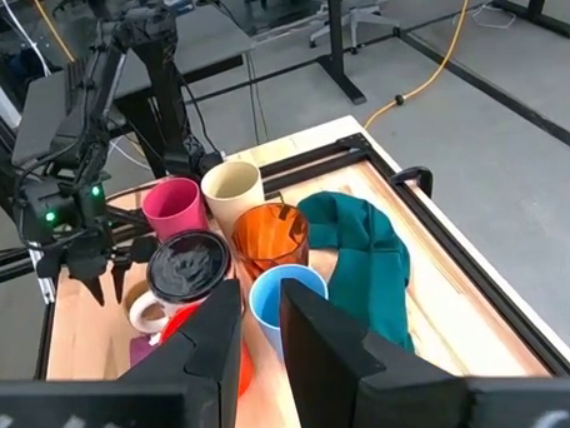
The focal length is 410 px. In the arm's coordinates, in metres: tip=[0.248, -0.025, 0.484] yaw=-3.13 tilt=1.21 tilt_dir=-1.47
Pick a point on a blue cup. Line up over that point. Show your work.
Blue cup: at (265, 288)
Going straight down, the gripper lands: below the image
Gap right in the image: about -0.029 m
Gap up in the image: about 0.208 m
Image right, in the arm's axes = (cos(yaw), sin(yaw)) = (cos(-3.13), sin(-3.13)) = (-1.000, -0.012)
Image up, in the arm's axes = (-sin(yaw), cos(yaw)) = (0.012, -1.000)
Move = gap right * image right + gap up * image up = -0.029 * (-1.000, -0.012) + 0.208 * (0.012, -1.000) = (0.031, -0.208) m
Target = tip + move = (0.248, -0.025) + (0.031, -0.208) = (0.279, -0.233) m
Distance to move = sqrt(0.031^2 + (-0.208)^2) = 0.210 m
Already lined up (within 0.02 m)? 0.210 >= 0.02, so no
